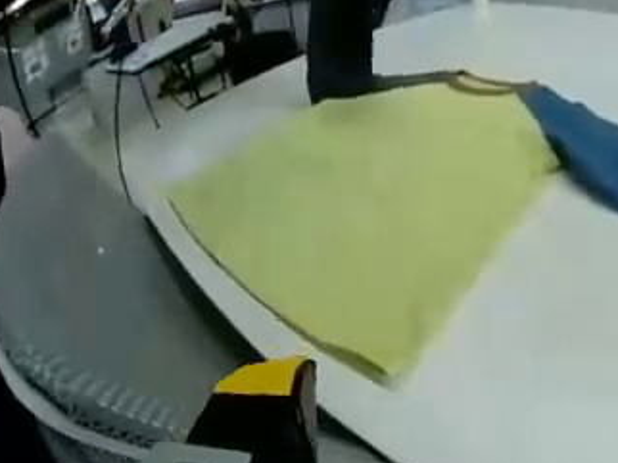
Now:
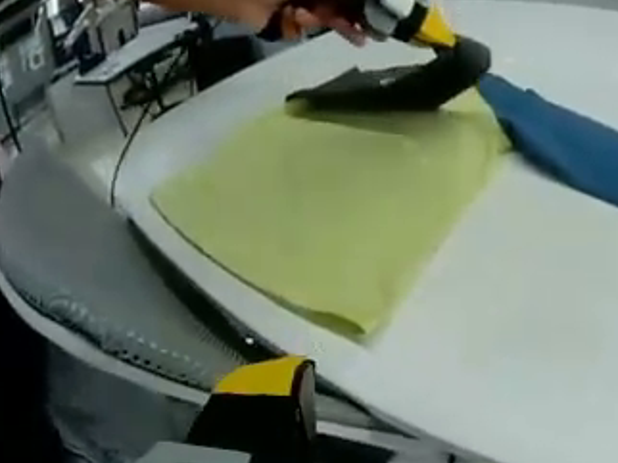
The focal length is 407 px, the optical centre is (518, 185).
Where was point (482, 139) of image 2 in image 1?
[528, 156]
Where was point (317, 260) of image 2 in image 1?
[340, 283]
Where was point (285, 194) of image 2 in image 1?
[310, 205]
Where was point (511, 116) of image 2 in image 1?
[559, 132]
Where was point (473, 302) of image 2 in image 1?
[511, 344]
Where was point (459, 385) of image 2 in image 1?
[491, 439]
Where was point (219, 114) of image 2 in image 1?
[249, 111]
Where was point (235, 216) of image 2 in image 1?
[255, 224]
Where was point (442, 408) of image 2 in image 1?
out of view
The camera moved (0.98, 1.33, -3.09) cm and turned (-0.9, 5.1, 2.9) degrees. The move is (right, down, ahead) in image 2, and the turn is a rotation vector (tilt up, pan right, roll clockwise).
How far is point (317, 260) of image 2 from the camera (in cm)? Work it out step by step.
In image 1: (340, 283)
Lens distortion: too large to triangulate
Depth ≈ 27.4 cm
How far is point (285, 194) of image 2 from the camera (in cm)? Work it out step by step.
In image 1: (310, 205)
Lens distortion: too large to triangulate
Depth ≈ 33.9 cm
